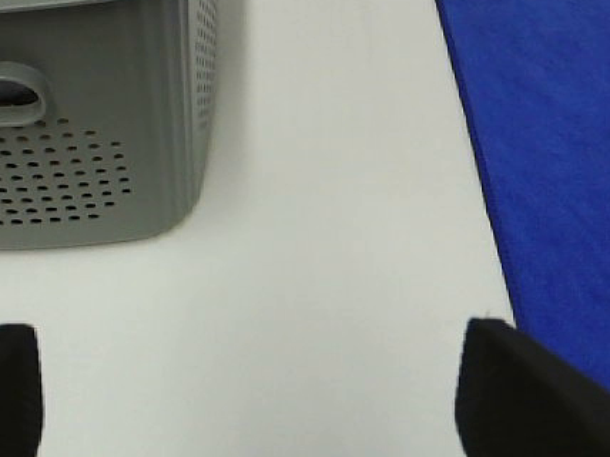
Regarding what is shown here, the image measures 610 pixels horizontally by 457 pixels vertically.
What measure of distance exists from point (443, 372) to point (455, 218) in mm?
102

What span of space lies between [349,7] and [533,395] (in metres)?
0.49

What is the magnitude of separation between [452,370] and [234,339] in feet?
0.38

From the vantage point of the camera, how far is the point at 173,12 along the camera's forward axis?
28.1 centimetres

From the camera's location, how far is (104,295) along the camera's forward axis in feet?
1.29

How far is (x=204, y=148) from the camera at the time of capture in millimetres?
434

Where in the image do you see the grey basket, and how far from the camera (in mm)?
(10, 148), 318 mm

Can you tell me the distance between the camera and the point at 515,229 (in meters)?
0.44

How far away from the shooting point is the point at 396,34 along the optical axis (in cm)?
53.6

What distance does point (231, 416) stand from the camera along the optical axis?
362 mm

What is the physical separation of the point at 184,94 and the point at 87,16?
3.26 inches

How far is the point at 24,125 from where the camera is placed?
306 mm

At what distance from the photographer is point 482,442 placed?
0.12m

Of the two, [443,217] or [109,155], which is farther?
[443,217]

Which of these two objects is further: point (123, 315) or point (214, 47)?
point (214, 47)

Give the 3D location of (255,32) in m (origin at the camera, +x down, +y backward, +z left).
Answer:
(-0.150, -0.527, 0.037)

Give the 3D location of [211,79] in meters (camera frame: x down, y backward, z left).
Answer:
(-0.101, -0.465, 0.063)

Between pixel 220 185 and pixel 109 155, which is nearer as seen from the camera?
pixel 109 155
